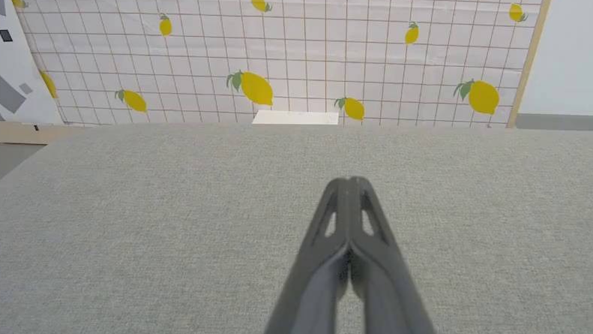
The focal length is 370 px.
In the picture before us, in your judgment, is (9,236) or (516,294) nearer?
(516,294)

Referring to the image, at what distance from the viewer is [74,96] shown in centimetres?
104.3

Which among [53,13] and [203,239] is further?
[53,13]

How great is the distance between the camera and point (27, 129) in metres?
1.128

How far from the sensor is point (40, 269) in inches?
11.13

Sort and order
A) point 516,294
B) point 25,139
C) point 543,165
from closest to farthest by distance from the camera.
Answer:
point 516,294 → point 543,165 → point 25,139

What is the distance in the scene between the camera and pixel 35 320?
0.247 meters

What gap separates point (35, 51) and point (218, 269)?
1005mm

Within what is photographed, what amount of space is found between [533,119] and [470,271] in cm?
106.4

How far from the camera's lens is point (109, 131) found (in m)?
0.477

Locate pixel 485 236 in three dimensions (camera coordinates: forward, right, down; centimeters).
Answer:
(27.0, 14.7, 5.4)

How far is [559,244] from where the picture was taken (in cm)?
25.7

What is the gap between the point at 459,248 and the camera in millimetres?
262

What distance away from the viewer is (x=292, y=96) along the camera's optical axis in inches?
37.59

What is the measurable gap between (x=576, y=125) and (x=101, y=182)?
49.95 inches

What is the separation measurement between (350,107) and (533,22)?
46.9 centimetres

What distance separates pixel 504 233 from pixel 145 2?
89.5cm

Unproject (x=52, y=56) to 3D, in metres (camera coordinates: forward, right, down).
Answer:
(0.981, -0.618, -0.282)

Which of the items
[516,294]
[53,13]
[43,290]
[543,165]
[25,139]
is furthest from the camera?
[25,139]

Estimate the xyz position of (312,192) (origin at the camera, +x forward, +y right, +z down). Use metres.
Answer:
(0.329, 0.015, 0.023)

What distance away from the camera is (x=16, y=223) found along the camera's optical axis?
333 mm

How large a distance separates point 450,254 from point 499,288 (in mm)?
40

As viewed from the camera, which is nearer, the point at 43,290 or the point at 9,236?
the point at 43,290
